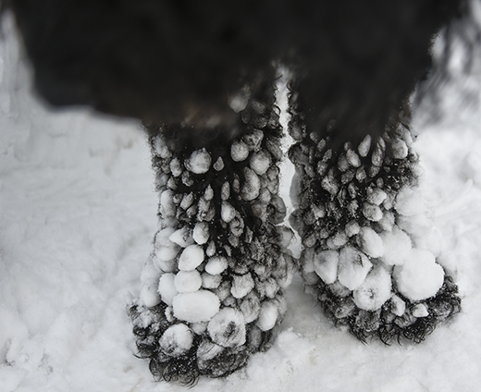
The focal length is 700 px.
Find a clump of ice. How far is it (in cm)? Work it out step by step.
Position in the image: (419, 275)
Edge pixels: (410, 299), (428, 251)
Size in pixels = √((428 - 410)² + (299 - 251)²) = 51 px
Physical size ≈ 3.0 cm
Depth = focal length · physical size / size in pixels = 700 · 3.0 / 51 = 41.2 cm
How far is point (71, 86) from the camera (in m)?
0.28
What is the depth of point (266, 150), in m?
0.38
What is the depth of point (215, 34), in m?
0.27
